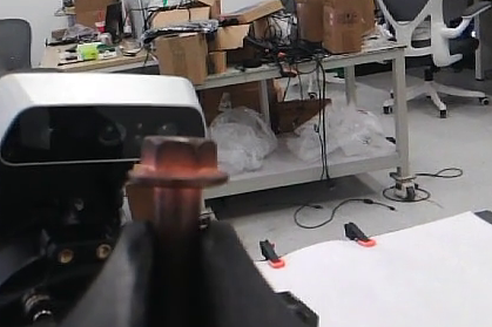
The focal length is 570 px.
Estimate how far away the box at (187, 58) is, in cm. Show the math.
Actual size ≈ 21.8 cm
Endpoints: (157, 58), (206, 58)
Size in pixels = 206 − 157 = 49 px
Depth = focal length × actual size / size in pixels = 570 × 21.8 / 49 = 253.6 cm
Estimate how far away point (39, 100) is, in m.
0.171
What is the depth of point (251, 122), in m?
3.148
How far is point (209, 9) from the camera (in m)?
3.232
